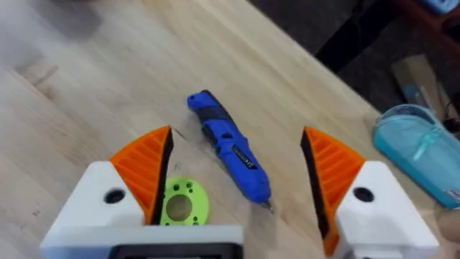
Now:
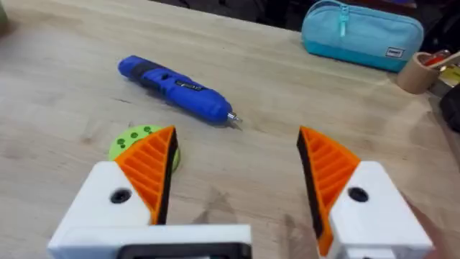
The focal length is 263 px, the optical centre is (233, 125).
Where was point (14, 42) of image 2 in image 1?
out of view
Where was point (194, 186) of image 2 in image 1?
out of view
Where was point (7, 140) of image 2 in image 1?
out of view
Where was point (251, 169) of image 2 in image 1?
out of view
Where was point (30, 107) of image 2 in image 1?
out of view
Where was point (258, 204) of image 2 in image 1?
out of view
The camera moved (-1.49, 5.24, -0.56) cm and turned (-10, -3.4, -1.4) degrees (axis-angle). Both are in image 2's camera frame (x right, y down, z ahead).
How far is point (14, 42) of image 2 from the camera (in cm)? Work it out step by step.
Same point in image 1: out of view, so can't triangulate
Estimated depth ≈ 35.4 cm
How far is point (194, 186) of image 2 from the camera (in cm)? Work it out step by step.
Same point in image 1: out of view, so can't triangulate
Estimated depth ≈ 26.5 cm
